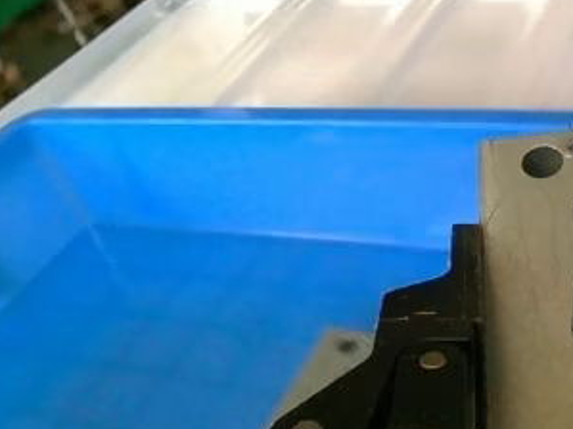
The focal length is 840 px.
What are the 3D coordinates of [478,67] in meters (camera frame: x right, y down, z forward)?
(0.125, -0.096, 0.533)

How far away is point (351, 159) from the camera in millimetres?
395

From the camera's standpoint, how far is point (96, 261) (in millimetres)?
496

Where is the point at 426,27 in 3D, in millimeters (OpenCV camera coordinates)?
(102, -136, 604)

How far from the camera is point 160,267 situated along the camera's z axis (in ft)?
1.544

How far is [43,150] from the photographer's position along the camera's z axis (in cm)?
50.2

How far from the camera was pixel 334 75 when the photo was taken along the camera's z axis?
606 mm

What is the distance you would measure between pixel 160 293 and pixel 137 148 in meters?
0.077

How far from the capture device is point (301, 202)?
1.410 ft

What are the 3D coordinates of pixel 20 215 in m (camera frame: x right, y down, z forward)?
(-0.140, 0.001, 0.495)

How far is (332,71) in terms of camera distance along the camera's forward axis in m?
0.612

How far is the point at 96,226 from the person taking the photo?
0.523 m

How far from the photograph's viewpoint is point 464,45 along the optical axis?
56.4 cm
